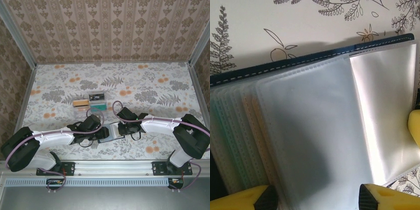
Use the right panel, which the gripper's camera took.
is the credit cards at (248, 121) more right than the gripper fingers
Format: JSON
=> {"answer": false}
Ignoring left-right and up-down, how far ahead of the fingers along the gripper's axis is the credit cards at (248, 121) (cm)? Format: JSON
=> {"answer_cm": 0.6}
